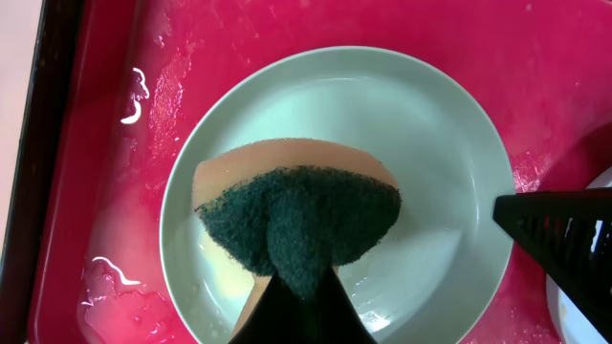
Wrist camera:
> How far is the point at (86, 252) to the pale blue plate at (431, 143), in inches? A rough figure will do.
That's roughly 8 inches.
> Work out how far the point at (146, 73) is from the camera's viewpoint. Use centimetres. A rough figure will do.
15 centimetres or so.
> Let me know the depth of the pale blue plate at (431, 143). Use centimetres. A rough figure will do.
Approximately 18 centimetres.
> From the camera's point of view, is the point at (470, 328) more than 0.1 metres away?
yes
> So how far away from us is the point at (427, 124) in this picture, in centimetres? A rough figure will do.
Depth: 17 centimetres.
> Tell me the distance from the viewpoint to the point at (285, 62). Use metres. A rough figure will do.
Its depth is about 0.15 metres.
